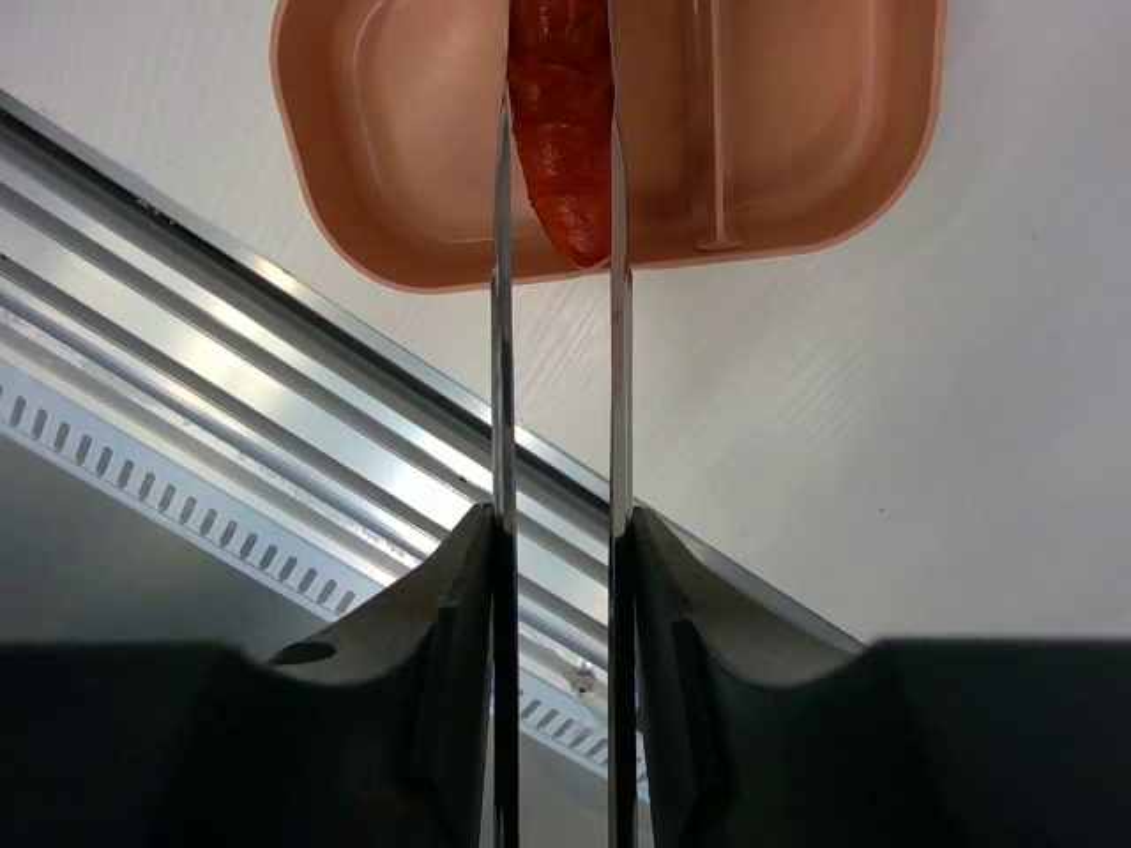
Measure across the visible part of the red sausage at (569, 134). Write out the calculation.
True span ≈ 2.5 cm
Edge pixels: (515, 134), (610, 134)
Span in the image = 610 - 515 = 95 px
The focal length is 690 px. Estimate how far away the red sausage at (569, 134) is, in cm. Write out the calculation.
Depth = focal length · true span / span in the image = 690 · 2.5 / 95 = 18.2 cm
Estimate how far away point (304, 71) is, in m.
0.21
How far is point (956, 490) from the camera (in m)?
0.28
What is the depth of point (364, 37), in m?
0.23
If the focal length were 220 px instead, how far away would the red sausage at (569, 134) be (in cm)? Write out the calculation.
Depth = focal length · true span / span in the image = 220 · 2.5 / 95 = 5.8 cm
